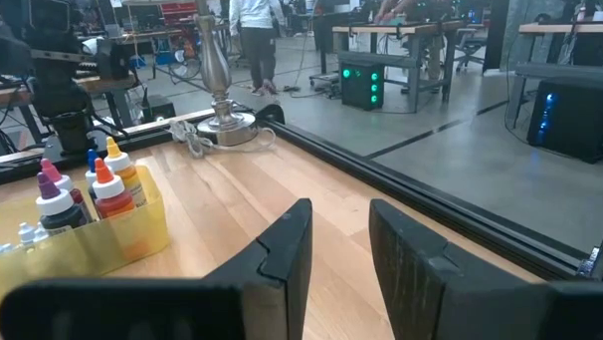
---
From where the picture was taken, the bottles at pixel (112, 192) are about 0.337 m away.
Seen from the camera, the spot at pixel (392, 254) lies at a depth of 0.082 m.
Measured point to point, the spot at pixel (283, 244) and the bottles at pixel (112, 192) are 0.325 m apart.
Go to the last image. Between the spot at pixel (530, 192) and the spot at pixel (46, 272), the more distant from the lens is the spot at pixel (530, 192).
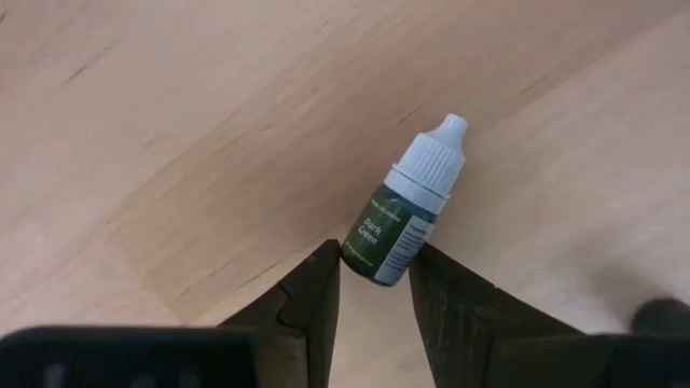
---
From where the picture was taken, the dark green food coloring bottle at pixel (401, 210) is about 0.091 m away.
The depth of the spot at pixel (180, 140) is 0.111 m.
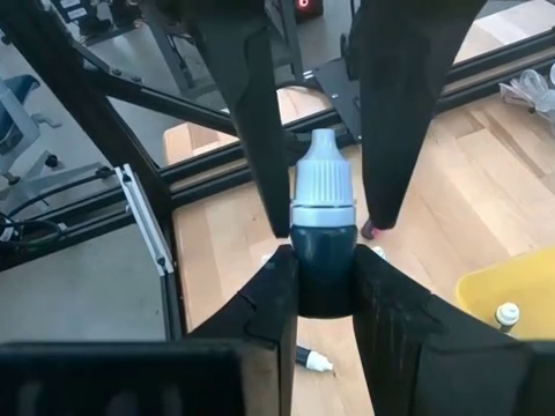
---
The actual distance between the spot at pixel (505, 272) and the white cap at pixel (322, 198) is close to 0.398 m.
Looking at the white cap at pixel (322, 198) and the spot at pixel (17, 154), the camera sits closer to the white cap at pixel (322, 198).
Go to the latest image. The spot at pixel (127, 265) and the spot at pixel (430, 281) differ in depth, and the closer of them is the spot at pixel (430, 281).
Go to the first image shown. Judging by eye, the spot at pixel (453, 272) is 0.063 m from the camera.
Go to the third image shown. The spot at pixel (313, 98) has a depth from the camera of 0.648 m.
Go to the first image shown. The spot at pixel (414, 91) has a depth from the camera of 3.711 m.
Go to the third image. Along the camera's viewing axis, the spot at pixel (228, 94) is 0.092 m out.
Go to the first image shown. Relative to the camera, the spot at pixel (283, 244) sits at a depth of 0.076 m.
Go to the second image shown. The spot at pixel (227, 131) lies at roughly 0.109 m from the camera.
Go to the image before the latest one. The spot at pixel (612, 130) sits 0.101 m from the camera.
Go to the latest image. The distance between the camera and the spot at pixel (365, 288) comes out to 0.084 m.
